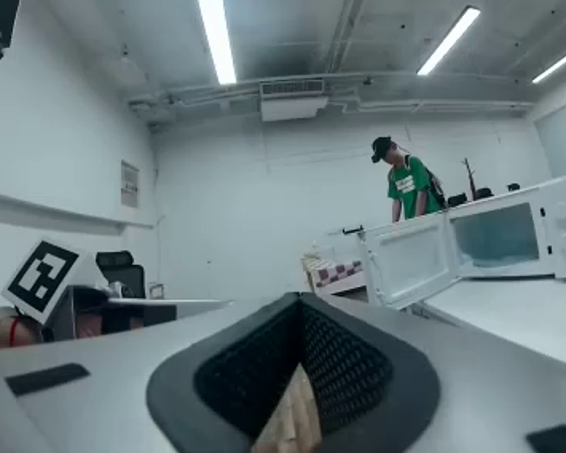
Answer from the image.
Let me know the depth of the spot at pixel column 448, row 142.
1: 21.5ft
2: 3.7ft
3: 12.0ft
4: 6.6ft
3

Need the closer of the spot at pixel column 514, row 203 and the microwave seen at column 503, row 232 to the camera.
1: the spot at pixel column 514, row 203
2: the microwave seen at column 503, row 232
1

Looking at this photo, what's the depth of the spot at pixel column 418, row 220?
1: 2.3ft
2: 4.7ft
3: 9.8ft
1

